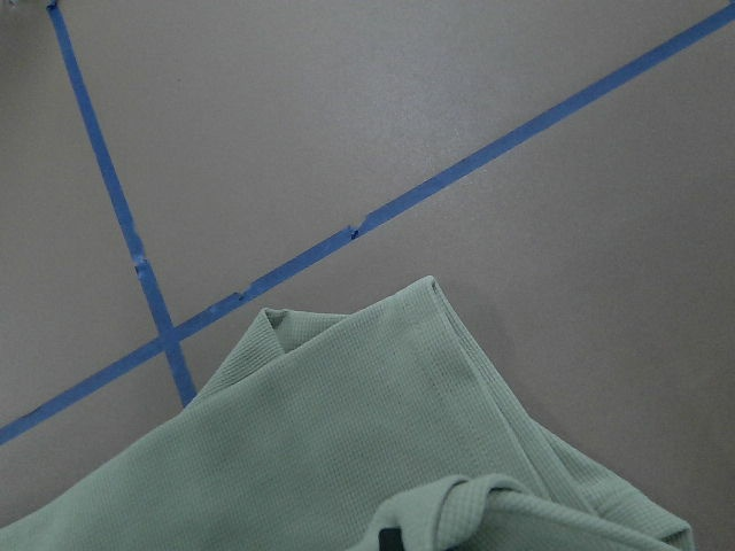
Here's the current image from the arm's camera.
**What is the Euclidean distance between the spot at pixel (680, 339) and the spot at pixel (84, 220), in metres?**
0.367 m

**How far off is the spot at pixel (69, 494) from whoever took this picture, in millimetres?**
283 mm

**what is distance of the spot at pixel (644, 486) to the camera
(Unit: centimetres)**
23.5 cm

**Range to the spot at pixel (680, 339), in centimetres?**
25.4 cm

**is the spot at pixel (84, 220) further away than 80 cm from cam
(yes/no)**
no

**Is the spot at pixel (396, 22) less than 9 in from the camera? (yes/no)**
no

